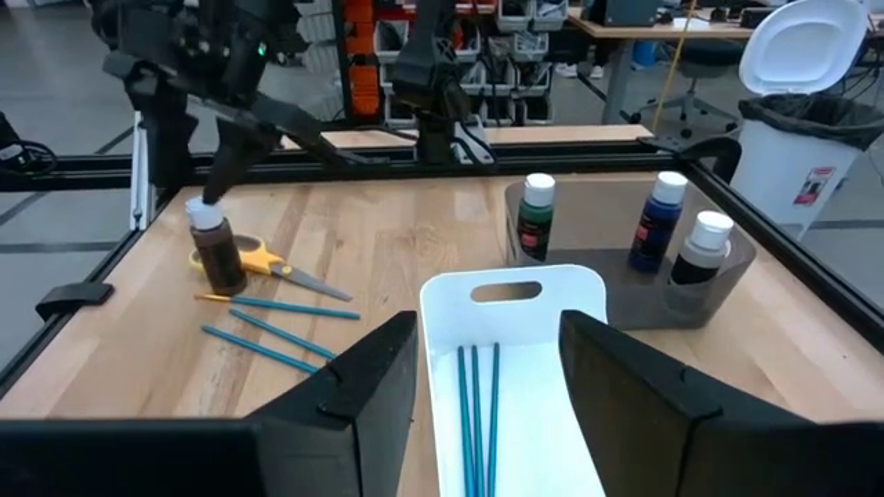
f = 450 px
In the direction the gripper is pointing, how far off is the white tray, in centimeters? Projected onto the approach axis, the distance from the fingertips to the white tray comes to 24cm.
